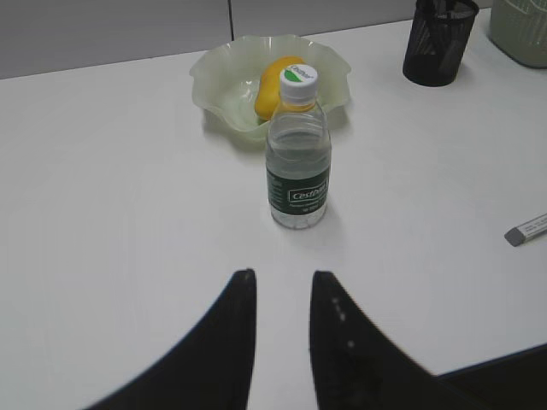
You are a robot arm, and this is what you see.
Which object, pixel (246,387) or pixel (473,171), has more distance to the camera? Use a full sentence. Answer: Of the pair pixel (246,387) and pixel (473,171), the one farther out is pixel (473,171).
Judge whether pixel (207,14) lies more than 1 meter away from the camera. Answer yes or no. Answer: No.
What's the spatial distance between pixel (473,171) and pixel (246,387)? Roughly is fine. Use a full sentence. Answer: The actual distance between pixel (473,171) and pixel (246,387) is close to 0.46 meters.
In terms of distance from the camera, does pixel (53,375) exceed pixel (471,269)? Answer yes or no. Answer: No.
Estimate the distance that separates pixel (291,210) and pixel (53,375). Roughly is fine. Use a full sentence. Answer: The estimated distance from pixel (53,375) to pixel (291,210) is 0.25 meters.
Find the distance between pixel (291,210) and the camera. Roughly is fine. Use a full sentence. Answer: From the lens, pixel (291,210) is about 0.42 meters away.
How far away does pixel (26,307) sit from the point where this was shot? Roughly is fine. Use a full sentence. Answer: Relative to the camera, pixel (26,307) sits at a depth of 0.39 meters.
